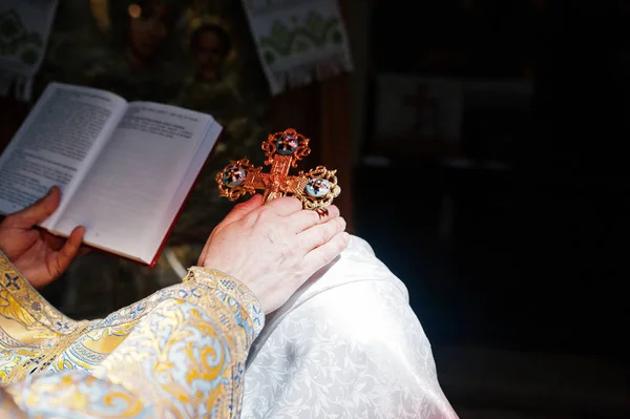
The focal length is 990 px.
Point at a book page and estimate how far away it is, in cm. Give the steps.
Location: (135, 177)
Endpoints: (93, 243), (180, 108)
Size in the image = sqrt((180 - 93)^2 + (243 - 108)^2) = 161 px
Real size ≈ 18.5 cm
Depth = focal length * real size / size in the image = 990 * 18.5 / 161 = 113.8 cm
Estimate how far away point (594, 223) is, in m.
1.538
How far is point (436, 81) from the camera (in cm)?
151.1
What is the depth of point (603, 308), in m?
1.612
